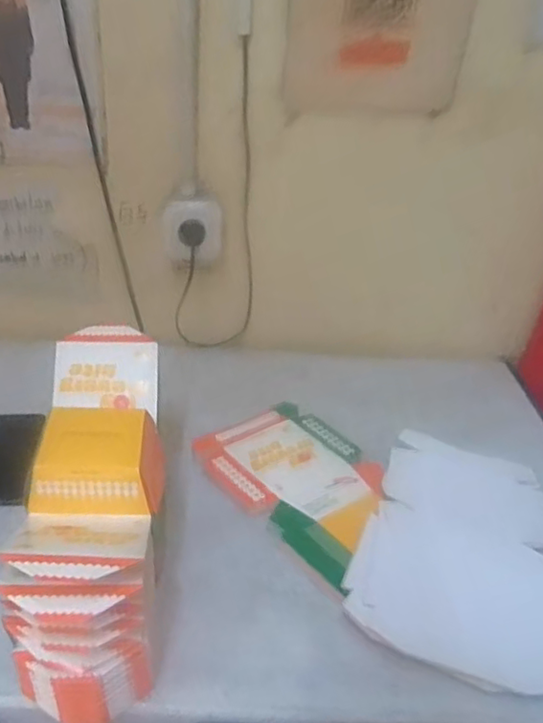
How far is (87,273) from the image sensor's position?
957 mm

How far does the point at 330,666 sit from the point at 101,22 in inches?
30.39

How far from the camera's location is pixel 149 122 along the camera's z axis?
86.8 cm

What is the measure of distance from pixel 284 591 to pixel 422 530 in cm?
16.6

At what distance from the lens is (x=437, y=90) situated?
873mm

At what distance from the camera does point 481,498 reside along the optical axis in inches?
28.04

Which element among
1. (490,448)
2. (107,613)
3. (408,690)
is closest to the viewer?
(107,613)

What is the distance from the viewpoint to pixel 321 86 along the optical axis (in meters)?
0.867

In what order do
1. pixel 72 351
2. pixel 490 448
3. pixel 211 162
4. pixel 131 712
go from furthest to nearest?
pixel 211 162 > pixel 490 448 > pixel 72 351 > pixel 131 712

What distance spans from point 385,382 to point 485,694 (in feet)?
1.662

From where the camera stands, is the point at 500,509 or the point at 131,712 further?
the point at 500,509

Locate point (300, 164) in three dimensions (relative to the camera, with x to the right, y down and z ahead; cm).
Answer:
(3.5, -26.3, 91.5)

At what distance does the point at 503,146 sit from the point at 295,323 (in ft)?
1.177

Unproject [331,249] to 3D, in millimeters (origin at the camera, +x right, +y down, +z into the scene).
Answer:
(85, -159, 973)

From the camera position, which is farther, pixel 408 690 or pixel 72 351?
pixel 72 351

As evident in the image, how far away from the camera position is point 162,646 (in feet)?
1.722

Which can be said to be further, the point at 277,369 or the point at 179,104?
the point at 277,369

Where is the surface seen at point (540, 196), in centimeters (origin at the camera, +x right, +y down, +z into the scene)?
(36.3, -21.8, 94.7)

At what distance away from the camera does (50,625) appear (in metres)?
0.412

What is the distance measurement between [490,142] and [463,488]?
46.9 centimetres

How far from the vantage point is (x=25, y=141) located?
2.860ft

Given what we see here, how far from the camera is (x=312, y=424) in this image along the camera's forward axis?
815 millimetres

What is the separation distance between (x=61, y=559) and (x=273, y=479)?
0.335 meters
